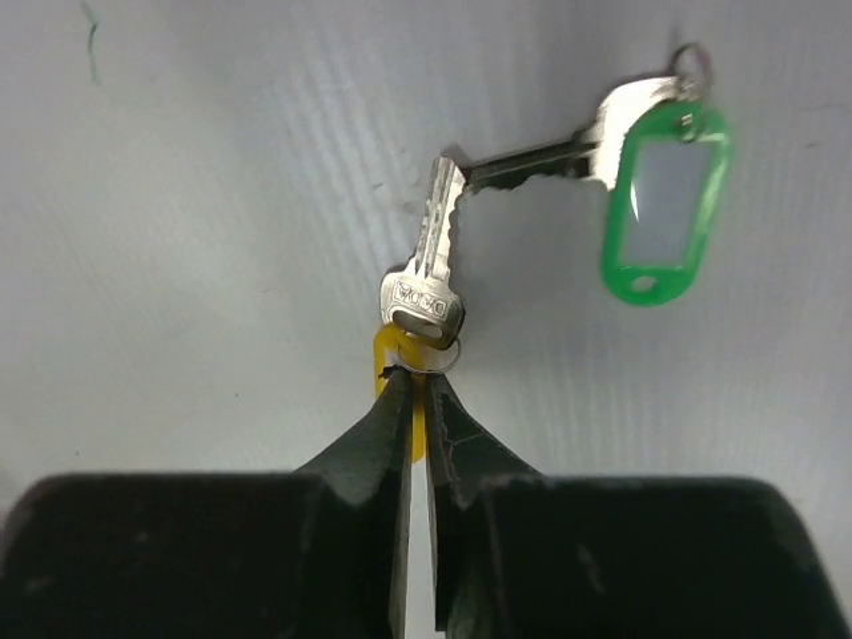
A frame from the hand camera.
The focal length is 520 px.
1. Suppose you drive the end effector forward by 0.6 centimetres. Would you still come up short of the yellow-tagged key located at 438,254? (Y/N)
Y
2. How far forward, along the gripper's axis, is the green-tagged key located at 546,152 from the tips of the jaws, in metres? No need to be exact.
0.02 metres
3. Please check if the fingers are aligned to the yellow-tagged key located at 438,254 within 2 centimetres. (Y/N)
N
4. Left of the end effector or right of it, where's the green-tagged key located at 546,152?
right
